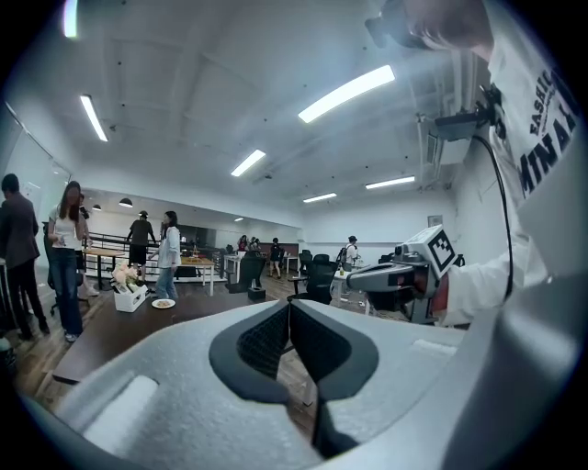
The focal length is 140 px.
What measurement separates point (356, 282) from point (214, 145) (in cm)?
413.9

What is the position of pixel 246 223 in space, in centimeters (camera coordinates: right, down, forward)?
(-217.0, -47.6, 673.6)

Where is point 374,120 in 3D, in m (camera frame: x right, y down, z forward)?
(1.561, -2.090, 1.916)

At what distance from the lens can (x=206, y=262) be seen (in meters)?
2.731

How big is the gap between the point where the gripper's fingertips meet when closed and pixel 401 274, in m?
0.171

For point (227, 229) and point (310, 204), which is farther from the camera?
point (227, 229)

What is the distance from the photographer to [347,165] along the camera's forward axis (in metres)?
3.338

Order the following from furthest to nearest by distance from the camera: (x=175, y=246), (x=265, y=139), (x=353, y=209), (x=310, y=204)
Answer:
(x=310, y=204), (x=353, y=209), (x=265, y=139), (x=175, y=246)

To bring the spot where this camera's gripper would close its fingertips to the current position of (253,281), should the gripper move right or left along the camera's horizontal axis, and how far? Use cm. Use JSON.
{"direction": "left", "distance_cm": 61.6}

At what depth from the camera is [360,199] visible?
14.700 feet

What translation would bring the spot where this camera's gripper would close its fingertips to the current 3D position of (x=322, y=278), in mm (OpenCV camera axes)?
(483, 653, 1943)

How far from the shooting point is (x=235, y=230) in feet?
22.751

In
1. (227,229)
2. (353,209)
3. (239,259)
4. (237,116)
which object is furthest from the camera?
(227,229)

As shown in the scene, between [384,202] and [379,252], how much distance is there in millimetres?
1639

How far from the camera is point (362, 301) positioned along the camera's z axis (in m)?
2.750

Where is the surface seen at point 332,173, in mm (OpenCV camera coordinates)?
(1232, -1743, 3803)

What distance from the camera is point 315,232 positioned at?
5626 millimetres

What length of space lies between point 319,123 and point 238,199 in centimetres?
323.1

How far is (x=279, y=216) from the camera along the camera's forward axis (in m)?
5.403

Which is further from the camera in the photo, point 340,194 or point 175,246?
point 340,194

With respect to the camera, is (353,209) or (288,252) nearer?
(353,209)

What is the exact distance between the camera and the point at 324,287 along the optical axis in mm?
1722

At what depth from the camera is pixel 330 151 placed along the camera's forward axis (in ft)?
9.833

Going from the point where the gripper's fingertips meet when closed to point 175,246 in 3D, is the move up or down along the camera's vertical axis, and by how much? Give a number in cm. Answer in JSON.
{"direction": "down", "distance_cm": 14.5}

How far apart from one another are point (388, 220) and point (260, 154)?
406.3 centimetres

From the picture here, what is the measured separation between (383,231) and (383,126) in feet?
9.940

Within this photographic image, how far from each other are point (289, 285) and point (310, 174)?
349.8cm
